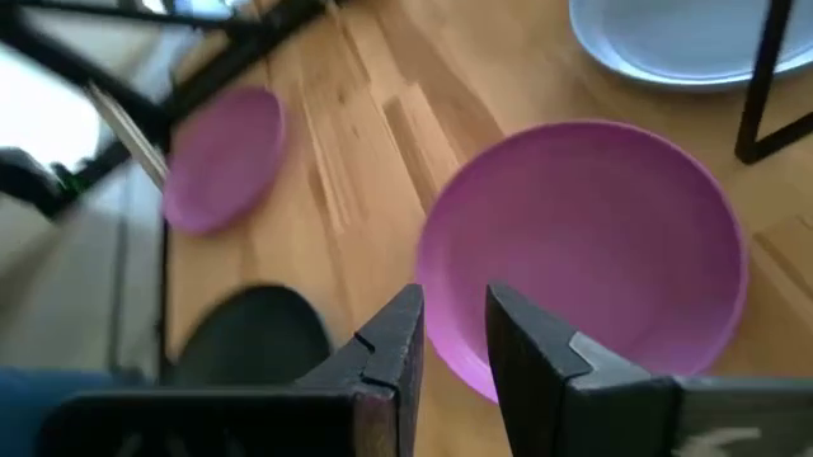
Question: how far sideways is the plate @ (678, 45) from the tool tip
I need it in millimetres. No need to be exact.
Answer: Right: 180 mm.

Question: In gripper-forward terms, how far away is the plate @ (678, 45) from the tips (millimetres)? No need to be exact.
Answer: ~229 mm.

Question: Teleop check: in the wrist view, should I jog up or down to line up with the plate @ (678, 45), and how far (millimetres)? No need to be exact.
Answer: Up: 77 mm.

